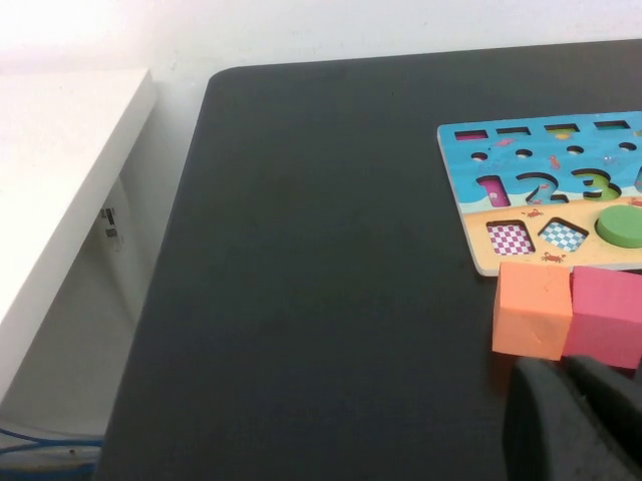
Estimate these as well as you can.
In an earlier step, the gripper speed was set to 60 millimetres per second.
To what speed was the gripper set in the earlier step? The gripper speed was set to 60 millimetres per second.
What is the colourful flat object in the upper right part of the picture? It is a puzzle board with cut-outs for numbers and shapes.
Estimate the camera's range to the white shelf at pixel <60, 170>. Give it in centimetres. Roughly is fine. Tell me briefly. 47 centimeters or so.
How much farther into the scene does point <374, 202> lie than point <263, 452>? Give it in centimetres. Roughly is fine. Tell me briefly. Just about 15 centimeters.
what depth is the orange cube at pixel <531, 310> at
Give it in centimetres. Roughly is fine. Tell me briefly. It's 31 centimeters away.
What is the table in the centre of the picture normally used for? A table is normally used for placing objects on and working at.
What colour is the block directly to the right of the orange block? The block directly to the right of the orange block is pinkish red.
